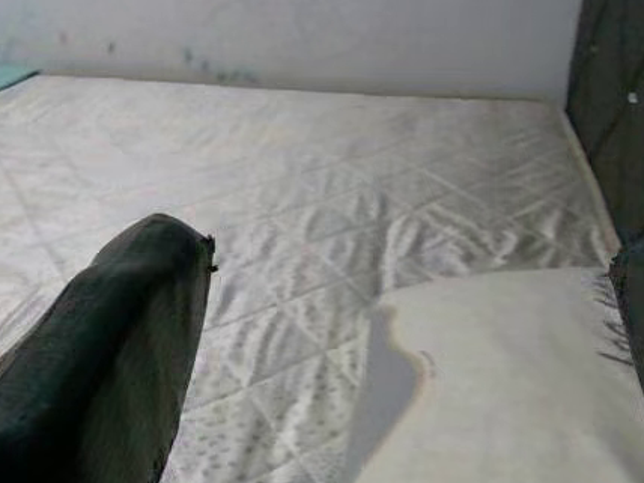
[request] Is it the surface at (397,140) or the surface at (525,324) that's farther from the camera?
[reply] the surface at (397,140)
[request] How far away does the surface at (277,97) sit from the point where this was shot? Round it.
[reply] about 1.28 m
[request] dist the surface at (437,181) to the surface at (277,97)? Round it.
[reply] about 0.48 m
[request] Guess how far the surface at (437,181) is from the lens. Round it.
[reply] about 0.94 m
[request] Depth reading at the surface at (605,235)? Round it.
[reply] about 0.80 m
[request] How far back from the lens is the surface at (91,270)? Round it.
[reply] about 0.08 m
